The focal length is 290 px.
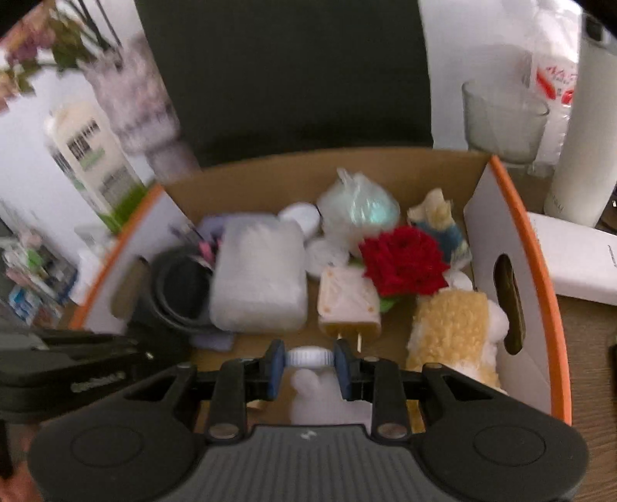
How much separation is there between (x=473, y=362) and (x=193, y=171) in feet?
1.240

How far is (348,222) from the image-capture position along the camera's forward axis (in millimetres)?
201

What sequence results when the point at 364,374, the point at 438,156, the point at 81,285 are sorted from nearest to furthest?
1. the point at 364,374
2. the point at 438,156
3. the point at 81,285

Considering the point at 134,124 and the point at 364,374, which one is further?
the point at 134,124

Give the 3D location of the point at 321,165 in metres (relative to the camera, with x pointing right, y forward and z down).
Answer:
(0.010, 0.228, -0.094)

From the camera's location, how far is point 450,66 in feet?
0.730

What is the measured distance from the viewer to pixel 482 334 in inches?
4.90

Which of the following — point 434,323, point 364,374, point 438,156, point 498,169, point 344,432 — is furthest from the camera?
point 438,156

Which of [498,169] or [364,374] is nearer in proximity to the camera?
[364,374]

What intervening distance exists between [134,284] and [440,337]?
26.4cm

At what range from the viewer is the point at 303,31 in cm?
16.2

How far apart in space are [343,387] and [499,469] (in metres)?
0.068

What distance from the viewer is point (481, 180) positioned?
0.637 ft

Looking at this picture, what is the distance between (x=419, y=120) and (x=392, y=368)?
0.673 ft

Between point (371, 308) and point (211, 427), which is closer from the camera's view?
point (211, 427)

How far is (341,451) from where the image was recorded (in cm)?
4.9

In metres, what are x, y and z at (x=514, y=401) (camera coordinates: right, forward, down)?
(0.055, 0.057, 0.033)

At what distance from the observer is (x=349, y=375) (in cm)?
9.8

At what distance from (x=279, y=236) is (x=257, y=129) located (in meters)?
0.126

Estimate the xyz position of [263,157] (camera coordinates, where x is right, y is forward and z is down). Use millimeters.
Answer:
(-48, 280, -127)

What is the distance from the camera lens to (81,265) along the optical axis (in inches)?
12.56

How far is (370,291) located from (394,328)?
0.037m

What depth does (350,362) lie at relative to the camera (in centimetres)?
10.6
